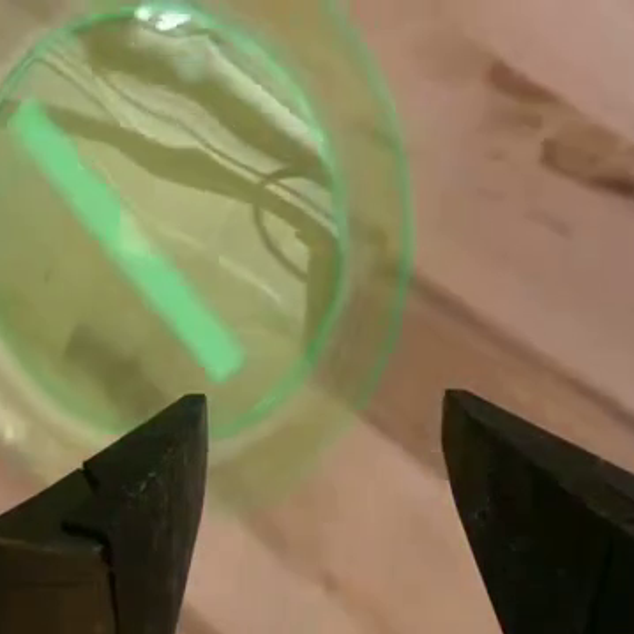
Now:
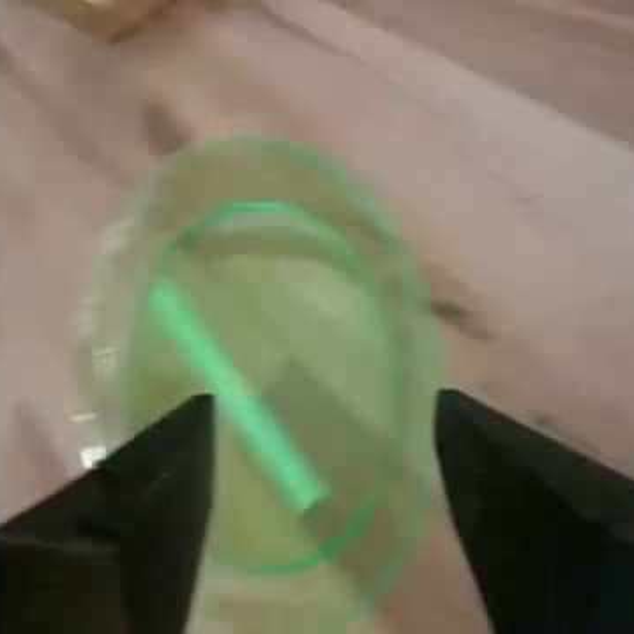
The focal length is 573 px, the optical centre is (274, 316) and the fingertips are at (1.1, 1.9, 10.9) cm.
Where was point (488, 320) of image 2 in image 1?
out of view
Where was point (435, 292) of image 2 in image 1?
[609, 163]
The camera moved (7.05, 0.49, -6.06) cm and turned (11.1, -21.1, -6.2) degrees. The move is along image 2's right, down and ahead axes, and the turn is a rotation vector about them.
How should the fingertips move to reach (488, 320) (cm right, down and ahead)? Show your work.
In image 1: out of view, so can't triangulate
Depth ≈ 14.2 cm
Right of the camera = (x - centre x) · depth / focal length = (488 - 274) · 14.2 / 573 = 5.3 cm
Down from the camera = (y - centre y) · depth / focal length = (320 - 316) · 14.2 / 573 = 0.1 cm
Offset = (right, down, depth) - fingertips = (5.3, 0.1, 14.2) - (1.1, 1.9, 10.9) = (4.2, -1.8, 3.3) cm
Between the fingers? no
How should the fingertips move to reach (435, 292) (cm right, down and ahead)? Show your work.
In image 1: (609, 163)
Lens distortion: small
With the camera's turn undone = (609, 163) rotated by (-11.1, 21.1, 6.2) degrees = (987, 307)
Parallax in x = 987 - 435 = 552 px
Pixels from centre = 987 - 274 = 713 px
Depth = (focal length · move right - pixels from centre · move ahead) / parallax = (573 · 7.05 - 713 · (-6.06)) / 552 = (4039.65 - (-4320.78)) / 552 = 8360.43 / 552 = 15.1 cm
Right of the camera = (x - centre x) · depth / focal length = (435 - 274) · 15.1 / 573 = 4.2 cm
Down from the camera = (y - centre y) · depth / focal length = (292 - 316) · 15.1 / 573 = -0.6 cm
Offset = (right, down, depth) - fingertips = (4.2, -0.6, 15.1) - (1.1, 1.9, 10.9) = (3.1, -2.5, 4.2) cm
Between the fingers? no
